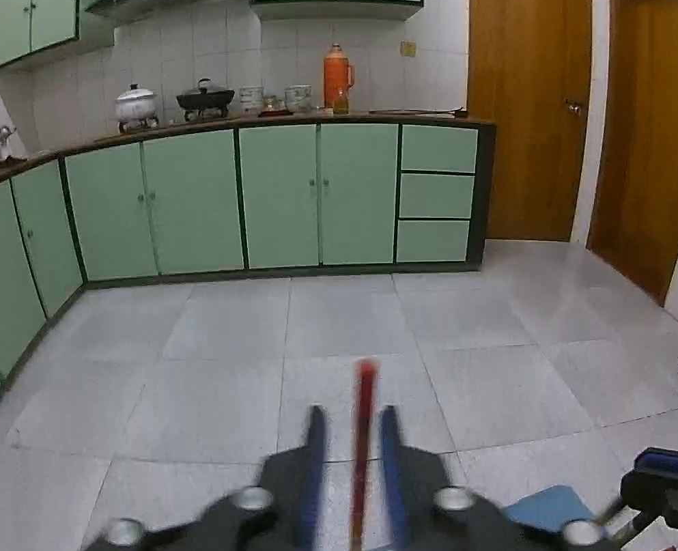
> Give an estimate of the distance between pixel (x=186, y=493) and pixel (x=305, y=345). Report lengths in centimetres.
73.7cm
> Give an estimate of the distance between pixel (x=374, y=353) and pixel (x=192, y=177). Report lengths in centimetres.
114.3cm
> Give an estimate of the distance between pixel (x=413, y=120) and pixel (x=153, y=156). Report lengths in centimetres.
118.6cm
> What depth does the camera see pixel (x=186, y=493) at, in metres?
0.902m
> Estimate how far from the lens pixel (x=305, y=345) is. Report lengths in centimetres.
152.6cm
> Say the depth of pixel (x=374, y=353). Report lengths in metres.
1.470m
